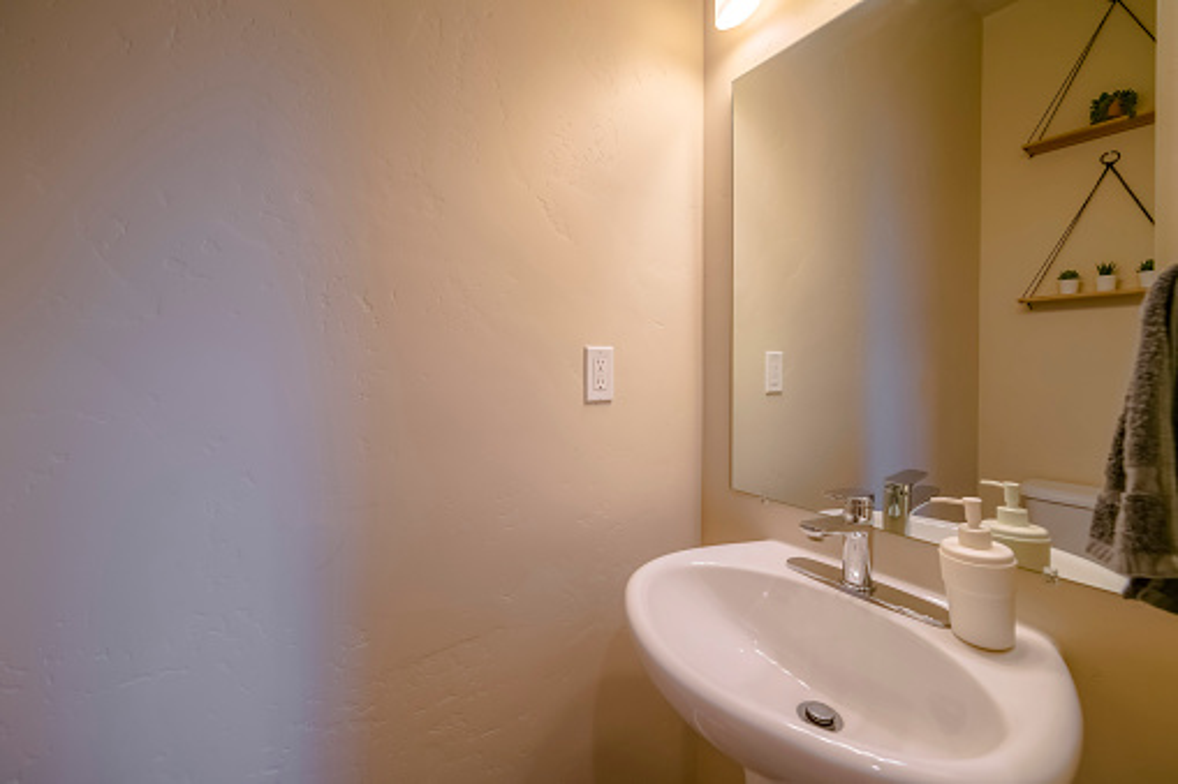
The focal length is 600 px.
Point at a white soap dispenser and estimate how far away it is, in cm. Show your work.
Pixel: (977, 581)
Endpoints: (961, 498), (991, 648)
Span in the image = √((991 - 961)² + (648 - 498)²) = 153 px
Real span ≈ 15.8 cm
Distance from the camera = focal length × real span / span in the image = 600 × 15.8 / 153 = 62.0 cm
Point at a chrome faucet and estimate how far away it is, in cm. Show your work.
Pixel: (859, 560)
Endpoints: (822, 519), (940, 627)
Span in the image = √((940 - 822)² + (627 - 519)²) = 160 px
Real span ≈ 20.9 cm
Distance from the camera = focal length × real span / span in the image = 600 × 20.9 / 160 = 78.4 cm
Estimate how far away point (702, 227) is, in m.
1.083
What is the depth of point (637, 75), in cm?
99.9
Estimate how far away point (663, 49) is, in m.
1.030
